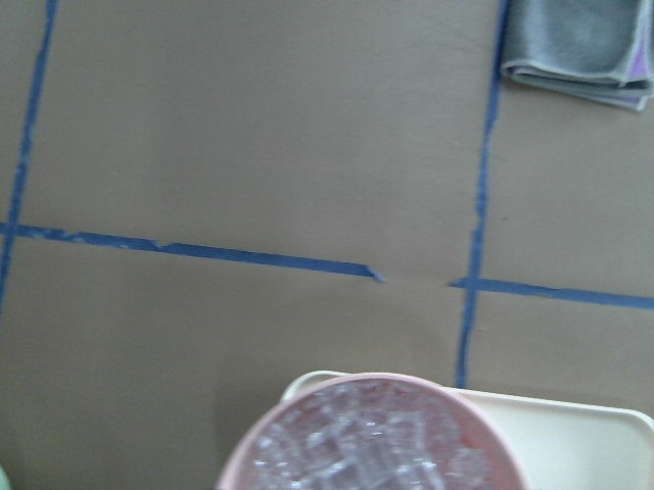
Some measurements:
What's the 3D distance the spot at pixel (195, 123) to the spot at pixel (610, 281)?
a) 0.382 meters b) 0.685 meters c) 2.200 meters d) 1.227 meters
a) 0.382 meters
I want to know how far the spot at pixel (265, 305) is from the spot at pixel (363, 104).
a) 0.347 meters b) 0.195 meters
b) 0.195 meters
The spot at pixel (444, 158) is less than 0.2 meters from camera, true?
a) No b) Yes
a) No
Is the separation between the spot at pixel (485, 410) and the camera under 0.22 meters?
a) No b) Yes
a) No
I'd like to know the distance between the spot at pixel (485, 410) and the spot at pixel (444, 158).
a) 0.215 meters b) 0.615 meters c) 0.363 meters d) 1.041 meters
a) 0.215 meters
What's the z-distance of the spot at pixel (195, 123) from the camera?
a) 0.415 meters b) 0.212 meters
a) 0.415 meters
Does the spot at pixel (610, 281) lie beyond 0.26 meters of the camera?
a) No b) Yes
b) Yes
